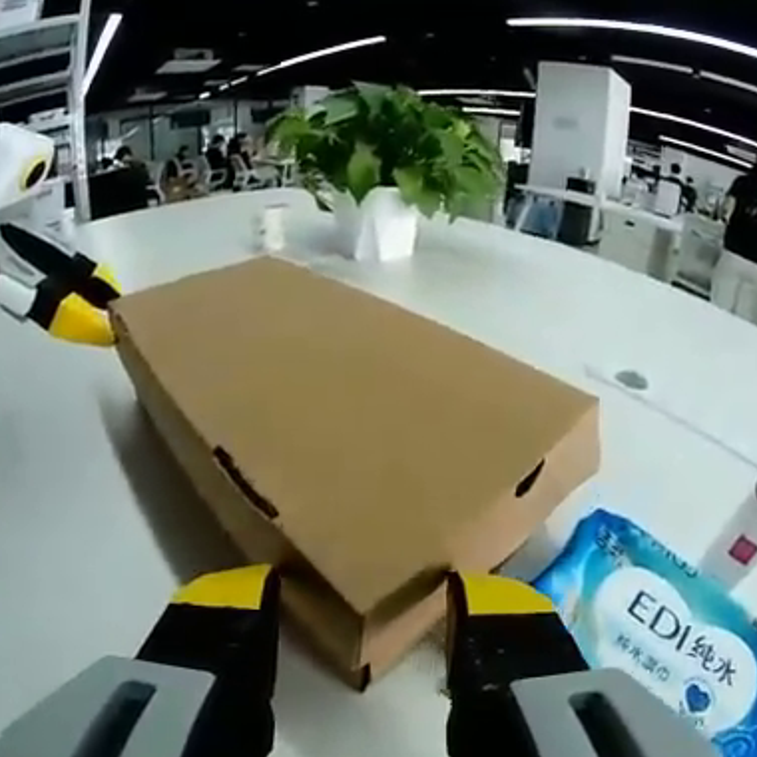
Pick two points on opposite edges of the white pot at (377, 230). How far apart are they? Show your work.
True size ≈ 13.4 cm
Edge pixels: (337, 224), (417, 224)
Size in pixels = 417 - 337 = 80 px
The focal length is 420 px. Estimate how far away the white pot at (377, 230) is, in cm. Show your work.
Distance from the camera = focal length · true size / size in pixels = 420 · 13.4 / 80 = 70.3 cm
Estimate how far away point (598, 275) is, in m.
0.748
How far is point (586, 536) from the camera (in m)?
0.178
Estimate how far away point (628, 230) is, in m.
2.444
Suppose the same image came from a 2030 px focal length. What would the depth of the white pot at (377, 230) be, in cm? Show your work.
Distance from the camera = focal length · true size / size in pixels = 2030 · 13.4 / 80 = 340.0 cm
